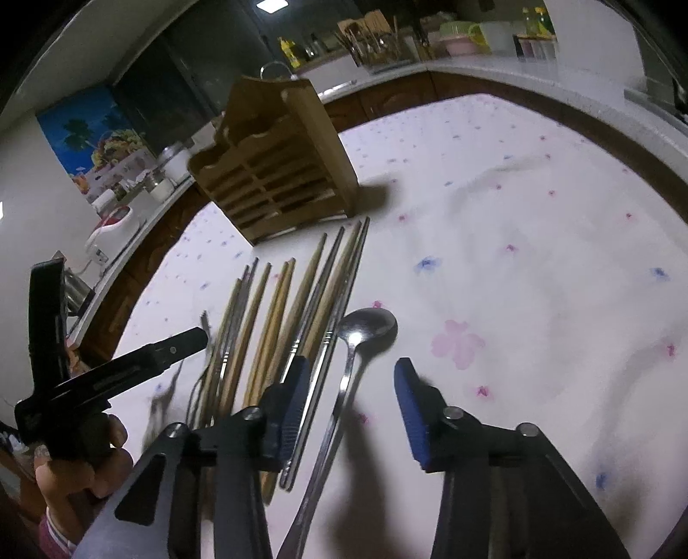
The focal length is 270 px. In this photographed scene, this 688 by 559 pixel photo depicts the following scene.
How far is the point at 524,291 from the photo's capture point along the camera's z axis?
12.8 cm

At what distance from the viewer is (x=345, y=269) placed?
20.6cm

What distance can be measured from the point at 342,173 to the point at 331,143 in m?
0.034

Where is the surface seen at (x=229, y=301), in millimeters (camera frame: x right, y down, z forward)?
(-123, 7, 253)

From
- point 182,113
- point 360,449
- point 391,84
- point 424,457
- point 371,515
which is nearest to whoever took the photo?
point 424,457

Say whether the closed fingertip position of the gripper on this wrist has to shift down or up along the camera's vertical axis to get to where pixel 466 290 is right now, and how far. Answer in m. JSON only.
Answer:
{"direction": "up", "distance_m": 0.039}

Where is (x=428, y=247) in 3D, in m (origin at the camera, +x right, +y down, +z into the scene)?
(0.056, -0.034, 0.183)

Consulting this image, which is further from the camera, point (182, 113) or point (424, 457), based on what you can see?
point (182, 113)

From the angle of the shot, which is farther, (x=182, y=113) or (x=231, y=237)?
(x=182, y=113)

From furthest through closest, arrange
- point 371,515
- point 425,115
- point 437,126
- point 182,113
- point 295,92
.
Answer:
point 182,113 → point 425,115 → point 437,126 → point 295,92 → point 371,515

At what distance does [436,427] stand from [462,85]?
3.089ft

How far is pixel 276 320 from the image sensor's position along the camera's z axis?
7.90 inches

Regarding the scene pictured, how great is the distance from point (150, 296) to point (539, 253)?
56.6 cm

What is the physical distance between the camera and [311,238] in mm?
260

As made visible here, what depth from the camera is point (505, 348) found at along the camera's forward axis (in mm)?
116

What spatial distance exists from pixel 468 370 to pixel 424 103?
1.300 metres

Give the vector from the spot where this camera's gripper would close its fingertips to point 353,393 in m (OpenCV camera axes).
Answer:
(0.001, 0.017, 0.010)

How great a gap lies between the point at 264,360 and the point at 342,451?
3.48 inches

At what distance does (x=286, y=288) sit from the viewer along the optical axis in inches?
8.70

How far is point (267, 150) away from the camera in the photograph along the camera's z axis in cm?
20.8

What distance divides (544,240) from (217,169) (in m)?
0.297

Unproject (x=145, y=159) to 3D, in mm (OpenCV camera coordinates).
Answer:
(-1763, -1171, 1550)

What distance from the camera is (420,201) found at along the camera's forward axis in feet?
0.729

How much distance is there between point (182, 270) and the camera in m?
0.391

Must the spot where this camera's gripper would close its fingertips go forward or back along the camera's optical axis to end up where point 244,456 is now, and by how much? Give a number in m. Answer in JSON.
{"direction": "back", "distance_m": 0.072}

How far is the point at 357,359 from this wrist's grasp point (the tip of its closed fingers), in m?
0.023

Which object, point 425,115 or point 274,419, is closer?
point 274,419
